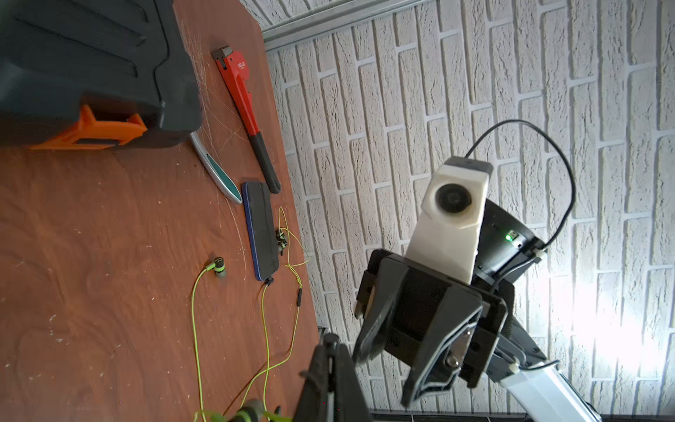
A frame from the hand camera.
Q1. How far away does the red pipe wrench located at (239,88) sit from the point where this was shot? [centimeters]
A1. 35.1 centimeters

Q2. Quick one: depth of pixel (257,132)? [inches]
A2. 15.3 inches

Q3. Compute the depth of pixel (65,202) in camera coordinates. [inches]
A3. 6.1 inches

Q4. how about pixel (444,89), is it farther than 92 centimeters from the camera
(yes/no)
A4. no

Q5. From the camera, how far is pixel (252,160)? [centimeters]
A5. 39.4 centimeters

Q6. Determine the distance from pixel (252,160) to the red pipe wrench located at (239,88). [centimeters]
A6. 10.2 centimeters

